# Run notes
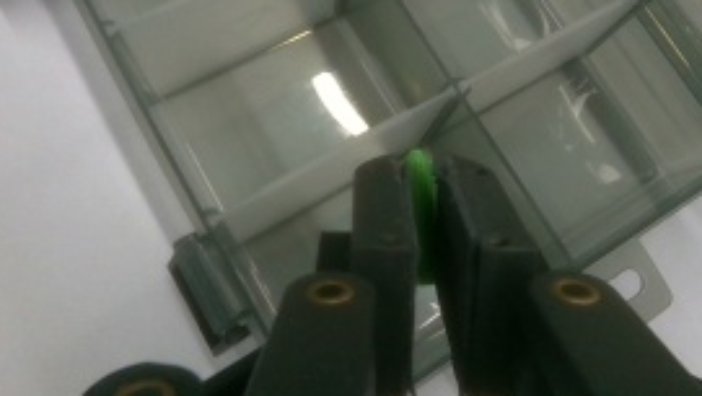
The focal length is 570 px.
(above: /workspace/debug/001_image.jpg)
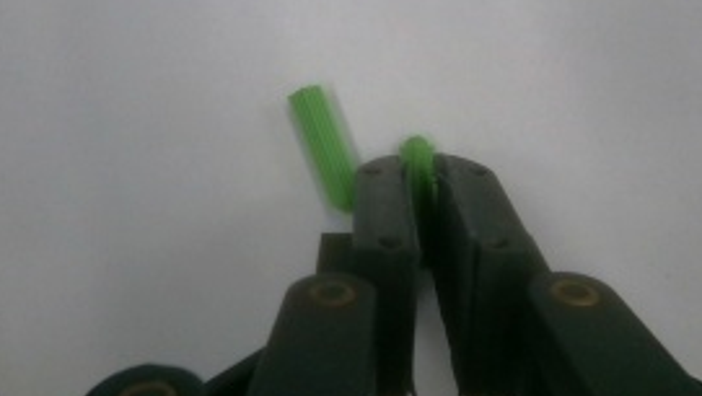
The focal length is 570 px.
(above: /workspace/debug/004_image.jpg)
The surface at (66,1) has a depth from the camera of 0.117 metres.
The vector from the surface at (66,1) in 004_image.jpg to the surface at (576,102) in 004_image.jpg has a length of 0.108 metres.
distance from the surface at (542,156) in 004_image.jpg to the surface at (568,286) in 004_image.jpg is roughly 0.047 metres
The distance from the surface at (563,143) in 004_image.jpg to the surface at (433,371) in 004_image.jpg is 0.051 metres.
